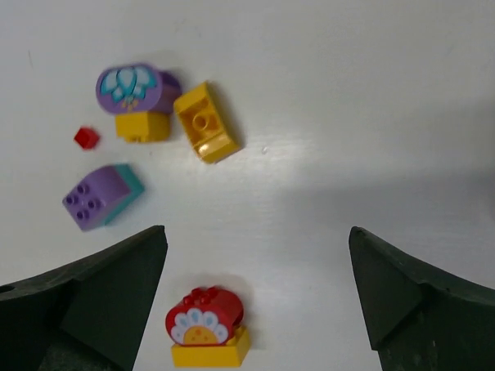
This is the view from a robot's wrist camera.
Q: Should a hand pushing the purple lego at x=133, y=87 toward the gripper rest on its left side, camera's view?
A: Yes
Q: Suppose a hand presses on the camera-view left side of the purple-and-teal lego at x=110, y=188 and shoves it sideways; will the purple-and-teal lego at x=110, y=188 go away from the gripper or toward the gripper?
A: Toward the gripper
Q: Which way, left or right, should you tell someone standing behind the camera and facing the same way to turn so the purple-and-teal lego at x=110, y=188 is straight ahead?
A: Left
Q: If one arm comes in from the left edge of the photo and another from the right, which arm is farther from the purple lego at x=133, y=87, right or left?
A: Right
